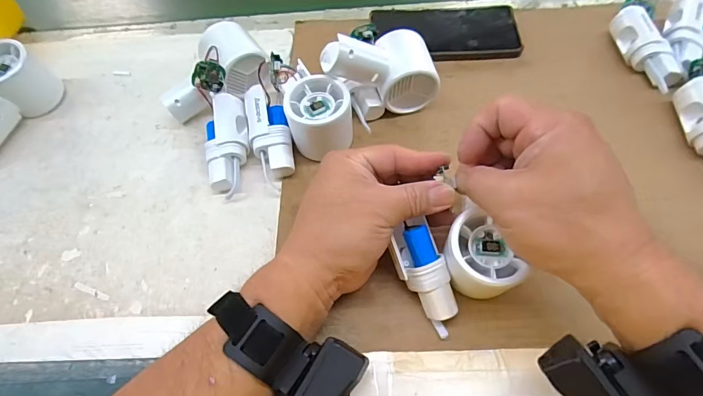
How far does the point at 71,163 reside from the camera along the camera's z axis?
0.403 m

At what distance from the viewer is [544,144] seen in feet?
0.739

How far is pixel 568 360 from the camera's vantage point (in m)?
0.231

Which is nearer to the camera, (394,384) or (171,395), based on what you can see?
(171,395)

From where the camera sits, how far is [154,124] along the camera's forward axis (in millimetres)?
430

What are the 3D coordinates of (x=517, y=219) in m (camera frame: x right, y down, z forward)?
(0.091, 0.012, 0.224)

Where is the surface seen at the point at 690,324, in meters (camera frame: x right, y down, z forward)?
(0.160, 0.060, 0.192)

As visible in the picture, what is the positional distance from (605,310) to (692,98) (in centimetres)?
27.0

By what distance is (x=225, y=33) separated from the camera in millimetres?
416

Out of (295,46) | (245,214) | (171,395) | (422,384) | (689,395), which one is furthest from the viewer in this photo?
(295,46)

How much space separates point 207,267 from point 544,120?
0.906ft

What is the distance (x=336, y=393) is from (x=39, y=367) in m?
0.236

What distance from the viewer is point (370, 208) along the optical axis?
0.266 m

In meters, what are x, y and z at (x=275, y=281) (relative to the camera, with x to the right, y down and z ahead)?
(-0.049, 0.054, 0.266)

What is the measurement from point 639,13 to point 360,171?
0.360 metres

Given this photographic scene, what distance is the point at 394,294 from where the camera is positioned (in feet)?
1.047

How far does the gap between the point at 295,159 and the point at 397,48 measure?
0.145 metres

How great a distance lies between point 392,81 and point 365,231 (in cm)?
17.3

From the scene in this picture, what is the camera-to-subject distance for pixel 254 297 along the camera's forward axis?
0.263 metres

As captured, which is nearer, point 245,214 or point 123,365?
point 123,365

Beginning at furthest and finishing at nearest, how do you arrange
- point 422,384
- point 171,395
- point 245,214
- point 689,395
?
point 245,214 → point 422,384 → point 171,395 → point 689,395

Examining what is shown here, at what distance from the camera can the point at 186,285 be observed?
1.099ft

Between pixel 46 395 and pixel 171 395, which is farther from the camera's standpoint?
pixel 46 395
